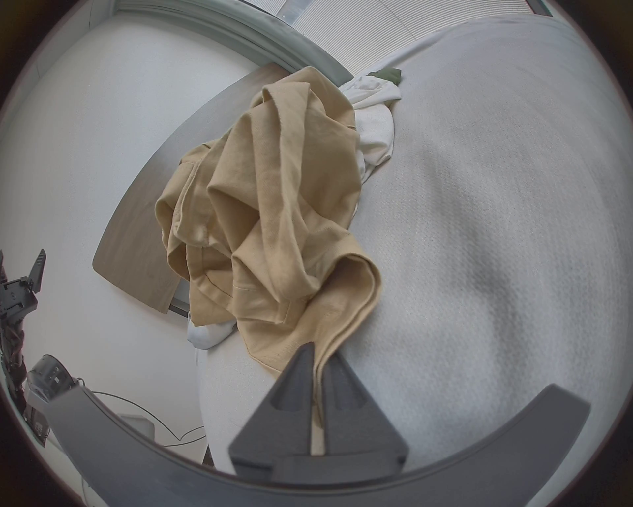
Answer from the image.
**Question:** what depth is the point at (362, 179) at
Roughly is fine.
**Answer:** 13 cm

**Question:** Can you tell how far the point at (446, 176) is from the camera? Roughly is fine.
**Answer:** 7 cm

**Question:** Which is the more distant of the point at (247, 282) and the point at (373, 373)?
**Answer:** The point at (247, 282)

**Question:** what is distance of the point at (216, 157) to the camera
Roughly is fine.
**Answer:** 9 cm

**Question:** Measure the straight-line distance from the point at (362, 179) to the point at (247, 282). Roughly is fine.
**Answer:** 12 cm

